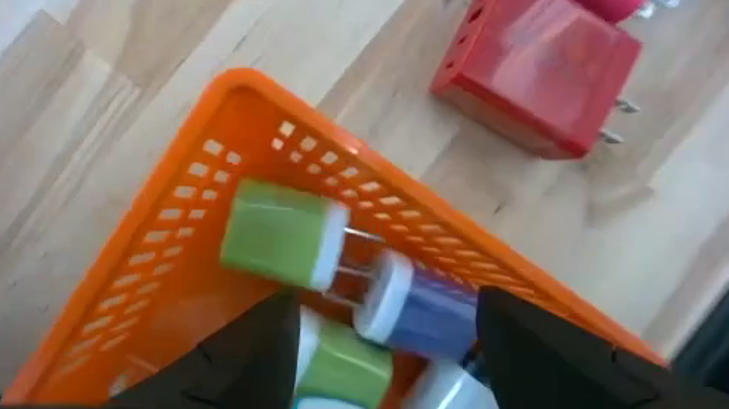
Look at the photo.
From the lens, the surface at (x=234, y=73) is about 11 centimetres away.
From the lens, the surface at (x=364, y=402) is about 15 centimetres away.
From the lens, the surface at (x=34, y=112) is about 15 centimetres away.
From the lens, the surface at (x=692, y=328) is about 21 centimetres away.
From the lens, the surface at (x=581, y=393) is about 7 centimetres away.
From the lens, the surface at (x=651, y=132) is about 20 centimetres away.
